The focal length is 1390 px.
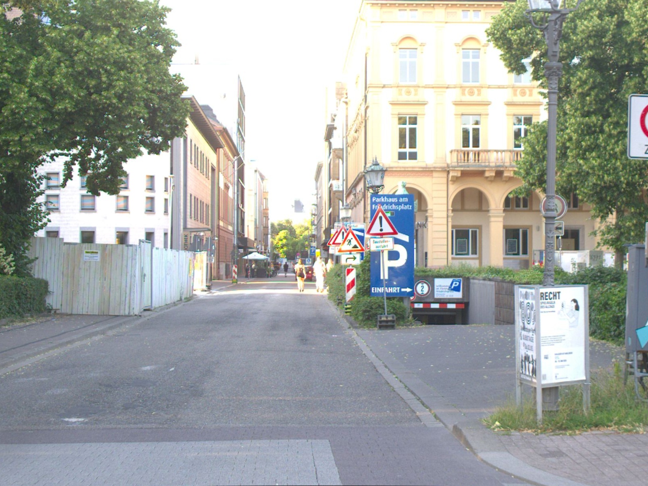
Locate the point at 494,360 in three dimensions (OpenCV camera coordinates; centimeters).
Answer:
(287, 196, 2330)

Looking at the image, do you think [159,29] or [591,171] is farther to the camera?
[591,171]

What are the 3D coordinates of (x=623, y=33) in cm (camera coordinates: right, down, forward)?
(977, -680, 4531)

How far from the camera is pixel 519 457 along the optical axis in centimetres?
1132

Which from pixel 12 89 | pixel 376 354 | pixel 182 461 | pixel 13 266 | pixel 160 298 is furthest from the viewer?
pixel 160 298

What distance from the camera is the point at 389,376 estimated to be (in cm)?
2062

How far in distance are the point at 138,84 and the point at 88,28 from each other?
7.97 ft

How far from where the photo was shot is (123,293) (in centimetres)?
3932

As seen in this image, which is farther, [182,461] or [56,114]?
[56,114]

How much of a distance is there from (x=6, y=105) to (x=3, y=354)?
664 inches

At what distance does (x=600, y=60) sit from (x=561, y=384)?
115 ft

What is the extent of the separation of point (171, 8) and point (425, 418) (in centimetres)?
2618

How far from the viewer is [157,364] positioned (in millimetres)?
22689

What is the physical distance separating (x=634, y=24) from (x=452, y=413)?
34.9m

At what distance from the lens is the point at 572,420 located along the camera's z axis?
12439 mm

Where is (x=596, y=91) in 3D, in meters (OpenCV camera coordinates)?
(8.93, -4.94, 45.53)

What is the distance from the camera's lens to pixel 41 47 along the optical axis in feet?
116

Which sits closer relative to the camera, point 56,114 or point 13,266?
point 56,114

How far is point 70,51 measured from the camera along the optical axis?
113 feet

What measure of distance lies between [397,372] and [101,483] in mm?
11635

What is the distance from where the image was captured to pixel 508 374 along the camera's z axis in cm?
2049

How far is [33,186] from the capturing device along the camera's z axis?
38227 millimetres

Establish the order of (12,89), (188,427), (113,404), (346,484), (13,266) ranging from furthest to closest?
(13,266), (12,89), (113,404), (188,427), (346,484)
